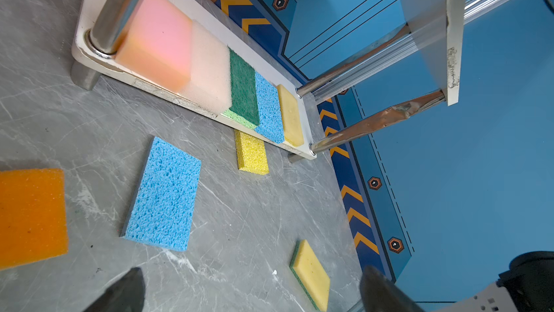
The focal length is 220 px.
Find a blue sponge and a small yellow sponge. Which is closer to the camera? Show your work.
Blue sponge: at (159, 220), depth ≈ 26.1 cm
Small yellow sponge: at (249, 146), depth ≈ 43.9 cm
Depths: 26.1 < 43.9
Answer: blue sponge
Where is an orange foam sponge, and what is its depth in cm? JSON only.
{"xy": [5, 210], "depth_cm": 17.0}
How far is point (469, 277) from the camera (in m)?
0.611
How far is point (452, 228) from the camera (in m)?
0.652
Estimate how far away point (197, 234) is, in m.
0.308
